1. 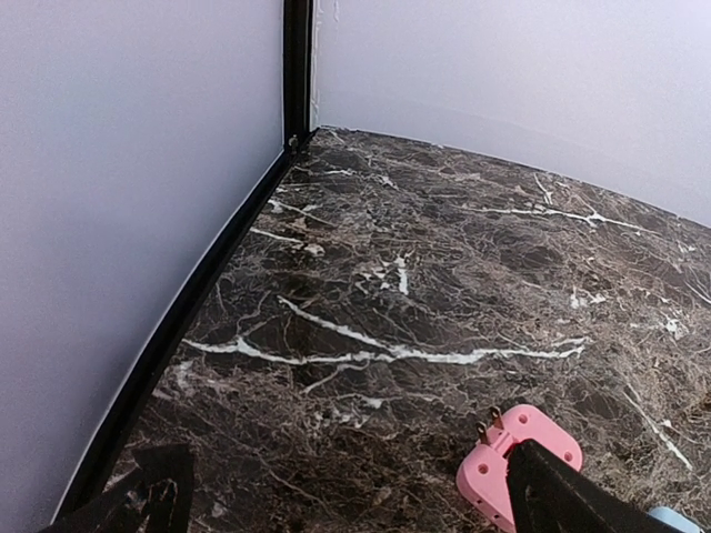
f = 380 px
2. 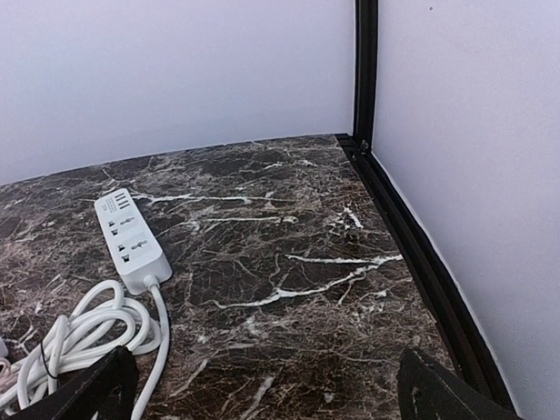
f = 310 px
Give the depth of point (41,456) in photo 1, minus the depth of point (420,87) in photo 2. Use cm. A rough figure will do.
-19 cm
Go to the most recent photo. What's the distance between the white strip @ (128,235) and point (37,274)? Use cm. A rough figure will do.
15 cm
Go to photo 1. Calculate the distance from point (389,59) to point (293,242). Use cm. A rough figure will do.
29 cm
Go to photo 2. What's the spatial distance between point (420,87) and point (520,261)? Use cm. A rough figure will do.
24 cm
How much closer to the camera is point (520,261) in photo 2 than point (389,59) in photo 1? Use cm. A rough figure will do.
23 cm
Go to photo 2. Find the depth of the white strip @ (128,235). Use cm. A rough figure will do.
30 cm
